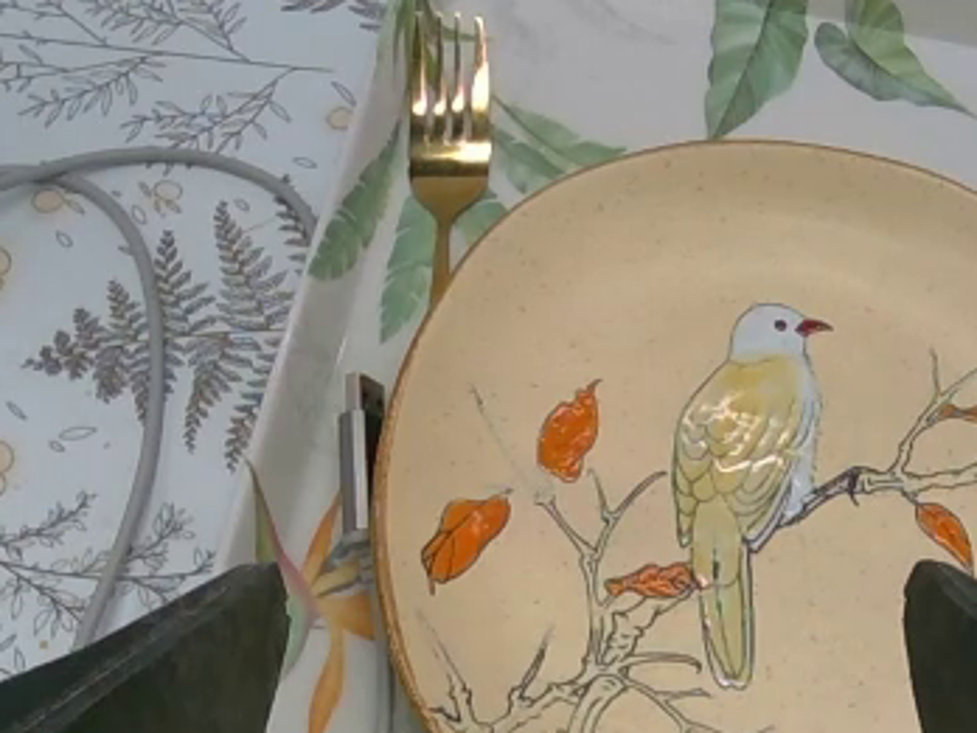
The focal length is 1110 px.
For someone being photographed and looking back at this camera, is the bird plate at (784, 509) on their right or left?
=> Left.
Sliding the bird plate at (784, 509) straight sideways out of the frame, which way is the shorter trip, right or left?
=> Right.
